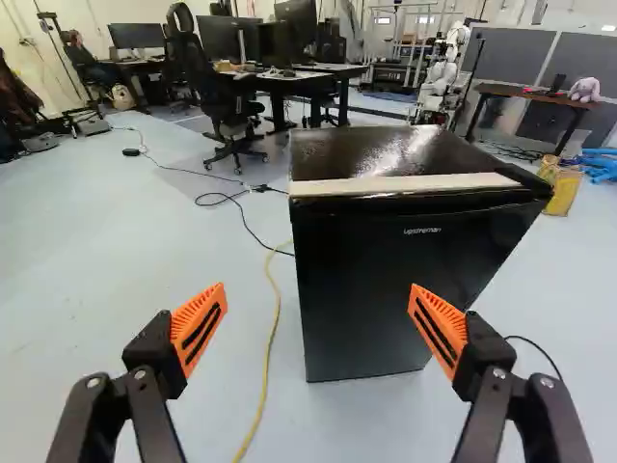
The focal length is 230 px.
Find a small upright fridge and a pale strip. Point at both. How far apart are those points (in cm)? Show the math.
Small upright fridge: pixel (386, 280), depth ~ 49.3 cm
Pale strip: pixel (405, 184), depth ~ 40.7 cm
Gap across the image ~ 18.4 cm
Depth gap = 49.3 - 40.7 = 8.6 cm
Total distance = sqrt(gap across the image**2 + depth gap**2) = sqrt(18.4**2 + 8.6**2) = 20.3 cm
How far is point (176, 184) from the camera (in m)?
2.052
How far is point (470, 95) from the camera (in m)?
2.621
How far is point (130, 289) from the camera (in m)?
1.180
